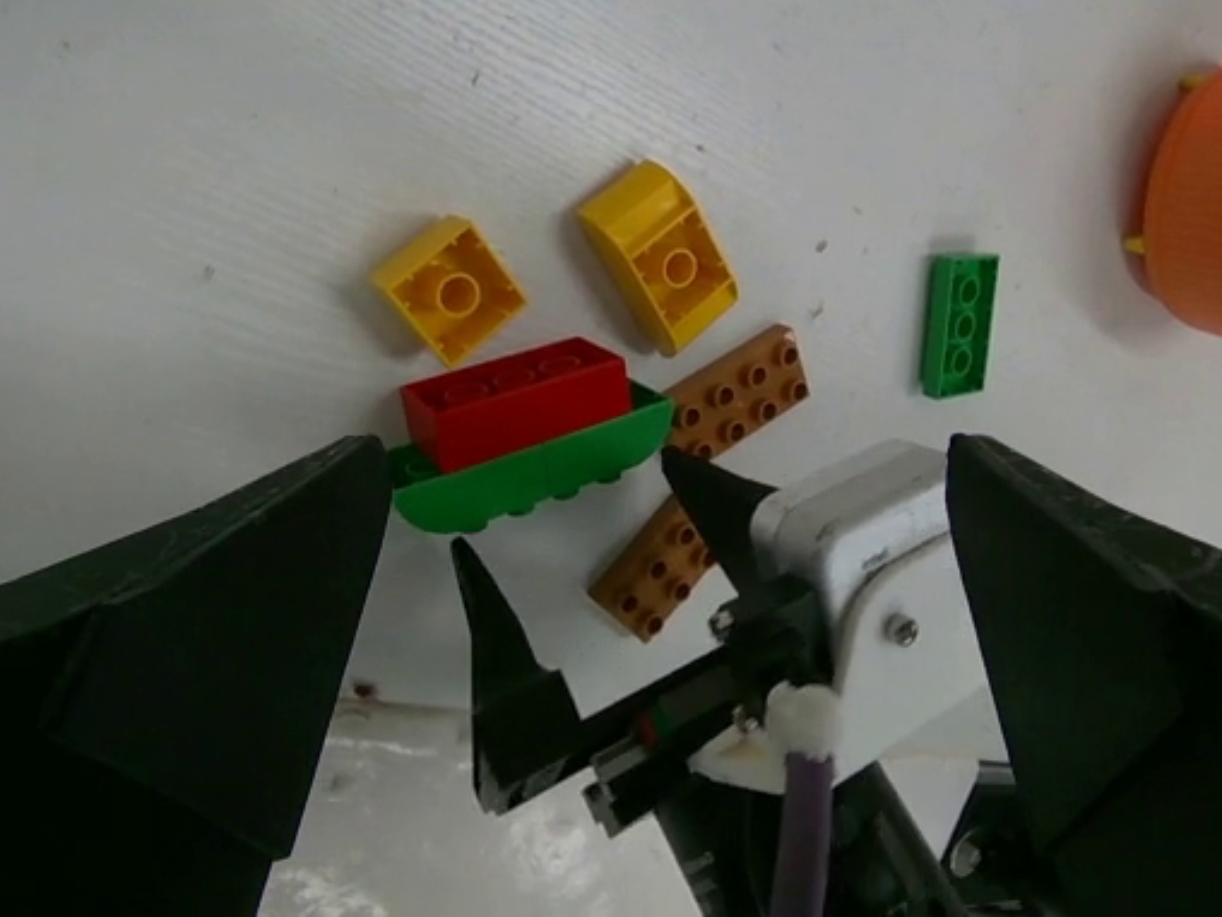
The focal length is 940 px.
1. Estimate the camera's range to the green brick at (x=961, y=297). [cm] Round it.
42 cm
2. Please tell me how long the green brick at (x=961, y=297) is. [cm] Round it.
6 cm
